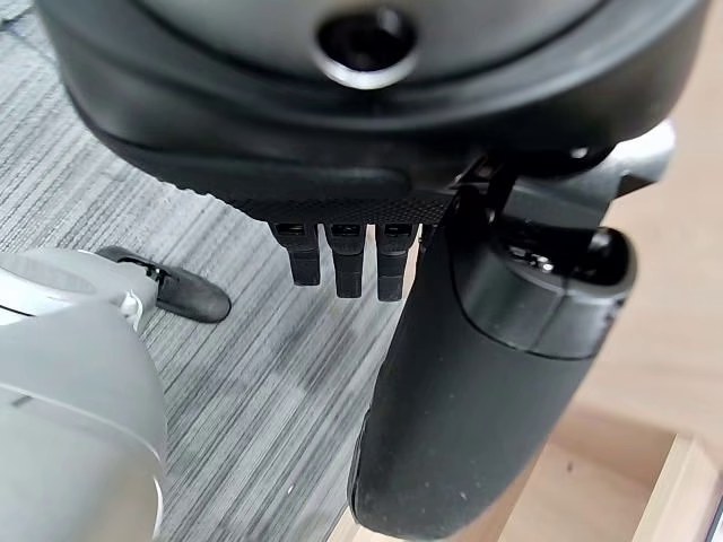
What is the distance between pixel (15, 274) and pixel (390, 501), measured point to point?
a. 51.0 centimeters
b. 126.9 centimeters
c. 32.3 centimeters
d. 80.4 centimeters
c.
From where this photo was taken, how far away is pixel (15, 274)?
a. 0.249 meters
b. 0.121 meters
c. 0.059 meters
a.
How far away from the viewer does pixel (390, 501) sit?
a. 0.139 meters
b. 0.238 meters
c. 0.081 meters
c.
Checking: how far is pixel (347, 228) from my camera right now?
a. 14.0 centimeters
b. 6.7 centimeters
a.
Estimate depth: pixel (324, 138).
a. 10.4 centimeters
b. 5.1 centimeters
b.
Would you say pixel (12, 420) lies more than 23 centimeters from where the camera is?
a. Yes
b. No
b.
